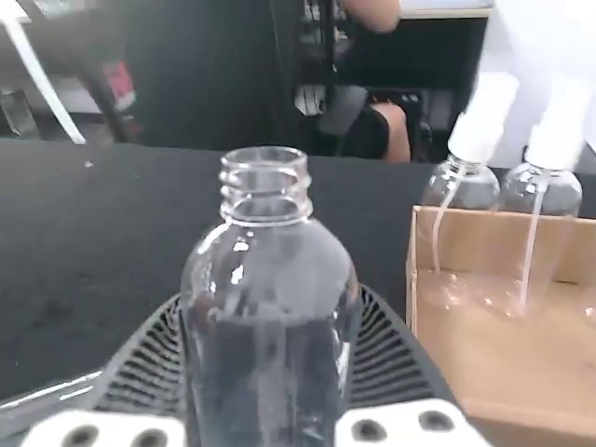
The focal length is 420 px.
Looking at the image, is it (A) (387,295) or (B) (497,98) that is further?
(A) (387,295)

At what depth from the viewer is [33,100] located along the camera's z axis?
204.5 cm

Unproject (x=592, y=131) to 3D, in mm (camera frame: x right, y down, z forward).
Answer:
(687, -198, 966)

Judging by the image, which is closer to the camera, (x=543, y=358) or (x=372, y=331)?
(x=372, y=331)

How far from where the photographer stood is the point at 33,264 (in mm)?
390

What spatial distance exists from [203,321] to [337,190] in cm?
34.8

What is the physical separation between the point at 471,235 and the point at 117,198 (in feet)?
1.197

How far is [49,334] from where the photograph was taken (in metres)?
0.323

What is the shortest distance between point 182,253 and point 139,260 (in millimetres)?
39

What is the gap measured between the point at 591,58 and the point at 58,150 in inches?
50.88

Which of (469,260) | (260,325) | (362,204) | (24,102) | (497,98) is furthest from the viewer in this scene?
(24,102)

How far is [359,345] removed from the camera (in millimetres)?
127

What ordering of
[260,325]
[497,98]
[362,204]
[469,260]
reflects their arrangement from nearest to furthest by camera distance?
[260,325] → [497,98] → [469,260] → [362,204]

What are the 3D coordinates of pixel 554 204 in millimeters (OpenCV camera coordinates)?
(169, -9, 273)

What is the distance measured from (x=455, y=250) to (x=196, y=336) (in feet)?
0.801

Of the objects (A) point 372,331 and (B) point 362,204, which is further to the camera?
(B) point 362,204

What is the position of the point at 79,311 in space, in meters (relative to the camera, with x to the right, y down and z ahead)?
(-0.170, 0.075, 0.340)

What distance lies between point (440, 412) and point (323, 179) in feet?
1.285

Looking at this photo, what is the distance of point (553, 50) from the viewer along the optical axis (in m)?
1.247

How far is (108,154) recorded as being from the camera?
565mm

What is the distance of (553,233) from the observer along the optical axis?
0.283 m

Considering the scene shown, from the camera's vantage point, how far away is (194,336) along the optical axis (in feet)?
0.418

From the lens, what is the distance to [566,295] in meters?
0.335
